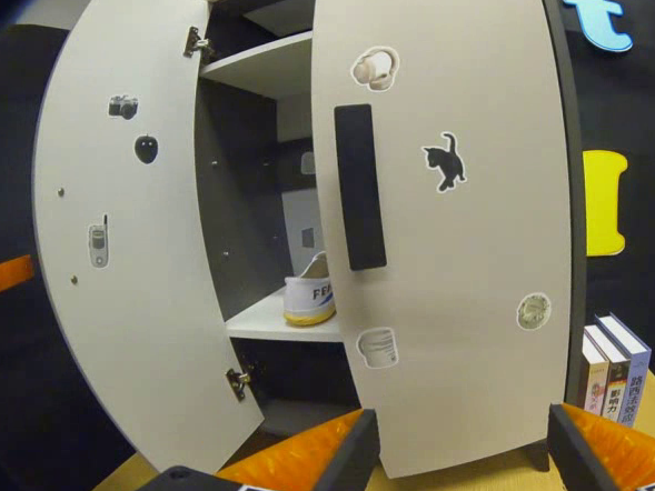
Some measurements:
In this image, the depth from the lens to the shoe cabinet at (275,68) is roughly 51.1 cm.
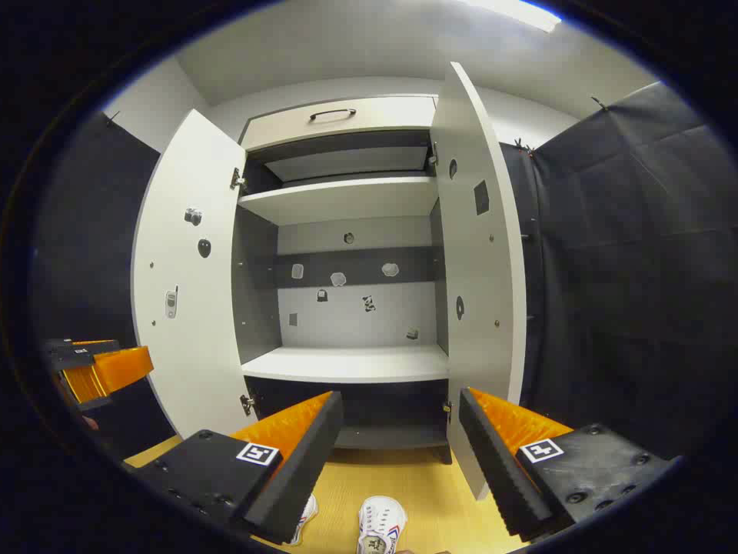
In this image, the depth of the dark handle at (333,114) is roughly 46.9 cm.
